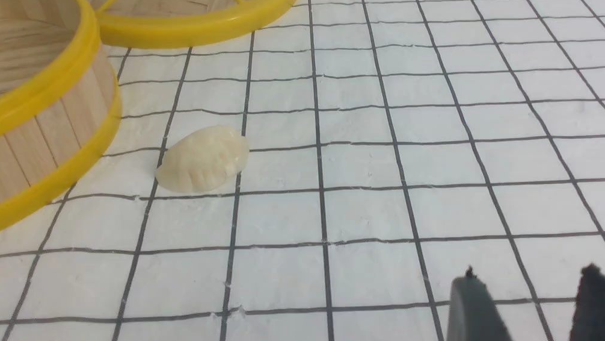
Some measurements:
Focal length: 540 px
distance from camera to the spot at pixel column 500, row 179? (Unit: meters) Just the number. 0.309
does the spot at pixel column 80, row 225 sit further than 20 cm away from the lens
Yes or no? Yes.
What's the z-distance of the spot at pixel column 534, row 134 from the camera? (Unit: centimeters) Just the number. 33.8
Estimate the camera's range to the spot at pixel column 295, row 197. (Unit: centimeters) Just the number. 30.7
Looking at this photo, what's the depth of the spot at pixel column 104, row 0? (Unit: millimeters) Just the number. 454
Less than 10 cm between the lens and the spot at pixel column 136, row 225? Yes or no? No.
